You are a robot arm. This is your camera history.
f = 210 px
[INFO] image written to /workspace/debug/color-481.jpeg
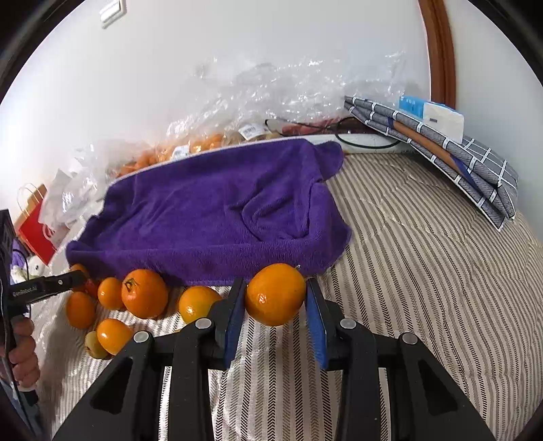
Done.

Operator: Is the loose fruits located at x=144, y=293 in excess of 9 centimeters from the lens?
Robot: yes
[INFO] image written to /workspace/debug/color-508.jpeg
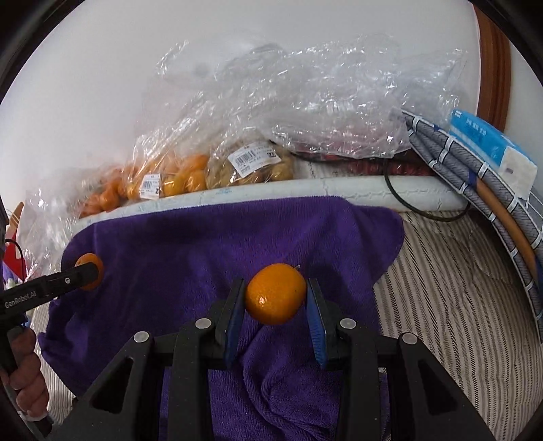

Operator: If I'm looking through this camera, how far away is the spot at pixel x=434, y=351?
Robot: 10.0 centimeters
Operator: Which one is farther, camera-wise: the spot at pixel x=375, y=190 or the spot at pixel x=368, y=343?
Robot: the spot at pixel x=375, y=190
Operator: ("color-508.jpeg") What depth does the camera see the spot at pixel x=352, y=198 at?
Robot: 17.4 centimeters
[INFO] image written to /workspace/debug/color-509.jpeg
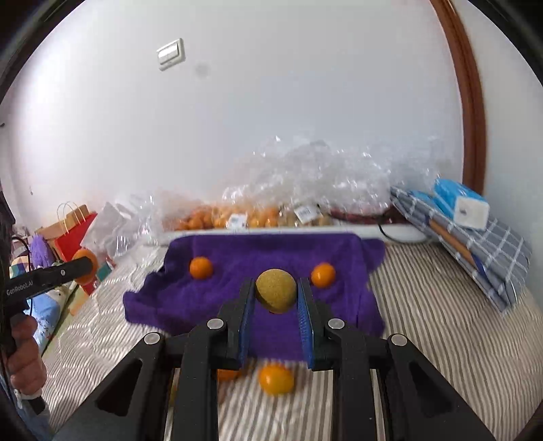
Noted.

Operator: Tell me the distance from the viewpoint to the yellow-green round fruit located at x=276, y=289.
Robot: 11.1 centimeters
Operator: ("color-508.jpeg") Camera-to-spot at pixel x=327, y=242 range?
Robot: 14.9 centimeters
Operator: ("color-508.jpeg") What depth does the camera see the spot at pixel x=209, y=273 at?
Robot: 17.1 centimeters
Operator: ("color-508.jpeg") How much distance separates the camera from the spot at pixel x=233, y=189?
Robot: 20.1 centimeters
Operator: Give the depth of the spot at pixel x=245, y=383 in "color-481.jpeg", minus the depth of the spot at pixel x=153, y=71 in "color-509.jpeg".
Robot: -29.9 centimeters
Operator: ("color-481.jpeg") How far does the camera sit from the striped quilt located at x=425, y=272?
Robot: 13.7 centimeters
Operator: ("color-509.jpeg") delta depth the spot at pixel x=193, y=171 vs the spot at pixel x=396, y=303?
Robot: 30.9 centimeters
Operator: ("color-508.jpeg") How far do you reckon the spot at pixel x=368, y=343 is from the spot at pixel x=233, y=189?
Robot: 17.7 centimeters
